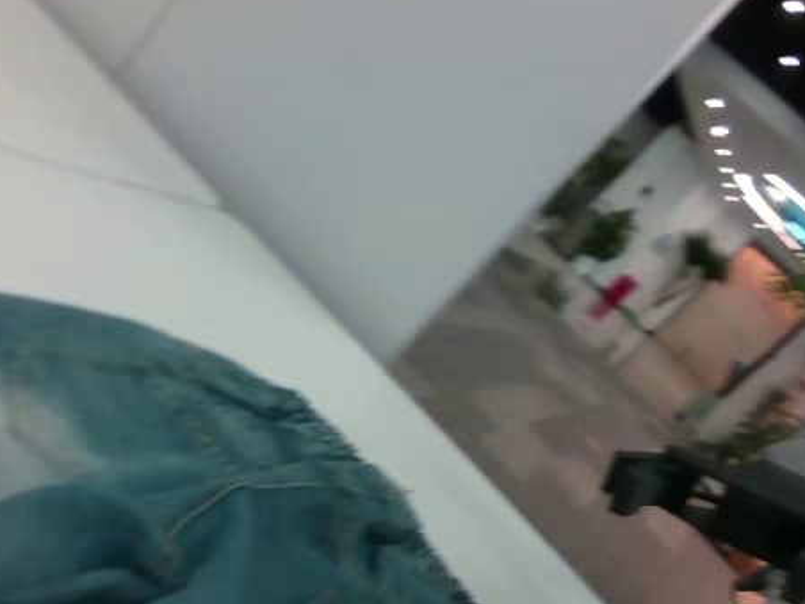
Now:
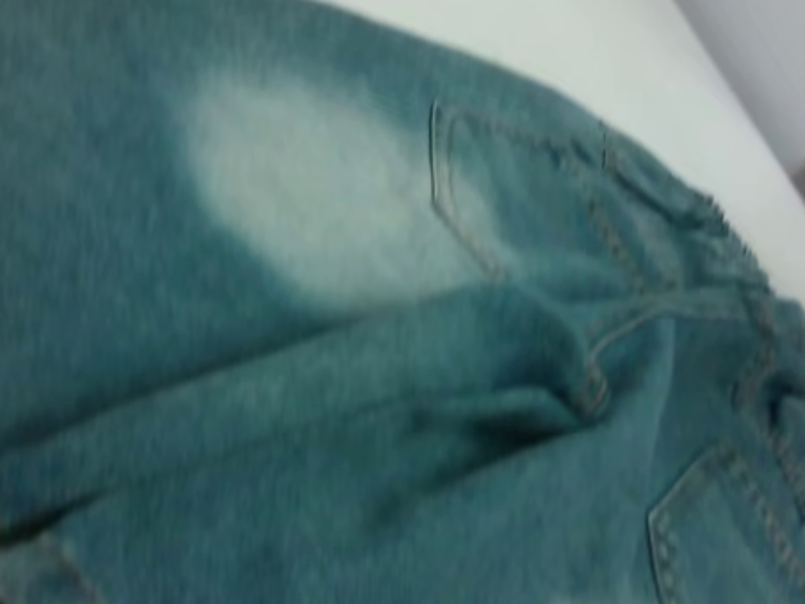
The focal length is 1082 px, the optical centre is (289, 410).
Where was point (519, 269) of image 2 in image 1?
[106, 474]
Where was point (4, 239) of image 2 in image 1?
out of view
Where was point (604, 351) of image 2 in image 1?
[184, 529]
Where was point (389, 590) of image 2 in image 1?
out of view
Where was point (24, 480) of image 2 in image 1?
out of view
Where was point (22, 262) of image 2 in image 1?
out of view
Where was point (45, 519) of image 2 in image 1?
out of view
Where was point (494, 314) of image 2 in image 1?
[59, 509]
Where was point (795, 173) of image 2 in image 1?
[390, 368]
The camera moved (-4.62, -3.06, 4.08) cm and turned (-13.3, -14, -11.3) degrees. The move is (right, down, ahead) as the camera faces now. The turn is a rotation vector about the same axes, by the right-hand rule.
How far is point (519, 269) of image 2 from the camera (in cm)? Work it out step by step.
Same point in image 1: (106, 474)
Lens distortion: small
With the camera's turn undone = (106, 474) rotated by (13.3, 14, 11.3) degrees = (387, 211)
Disparity in x = 387 - 519 = -132 px
Pixels from centre = 387 - 289 = 98 px
Depth = (focal length · move right - pixels from centre · move ahead) / disparity = (1082 · (-4.62) - 98 · 4.08) / (-132) = (-4998.84 - 399.84) / (-132) = -5398.68 / (-132) = 40.9 cm
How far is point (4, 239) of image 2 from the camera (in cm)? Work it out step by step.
Same point in image 1: out of view, so can't triangulate
Estimated depth ≈ 25.0 cm
